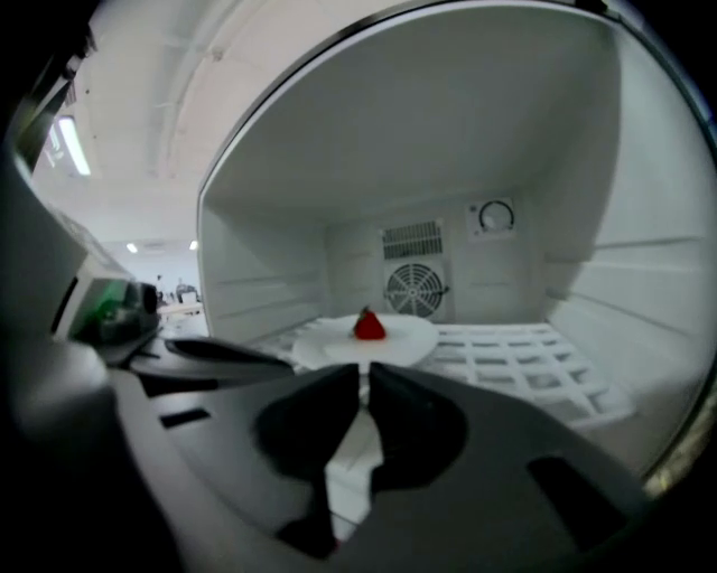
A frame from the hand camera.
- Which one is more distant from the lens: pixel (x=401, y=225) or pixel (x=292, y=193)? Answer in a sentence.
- Pixel (x=401, y=225) is farther.
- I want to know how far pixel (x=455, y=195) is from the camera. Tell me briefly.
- 193 millimeters or so.
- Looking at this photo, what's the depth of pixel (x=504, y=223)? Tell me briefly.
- Roughly 170 millimeters.
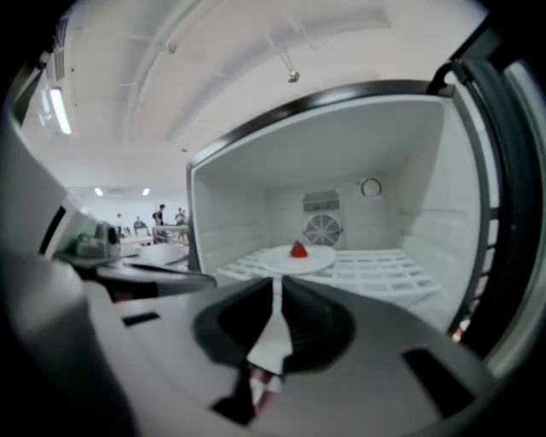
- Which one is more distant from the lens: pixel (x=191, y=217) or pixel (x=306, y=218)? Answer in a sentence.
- Pixel (x=306, y=218) is farther.
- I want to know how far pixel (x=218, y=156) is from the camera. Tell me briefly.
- 166 millimeters or so.
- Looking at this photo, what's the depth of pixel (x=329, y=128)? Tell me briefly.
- Roughly 116 millimeters.
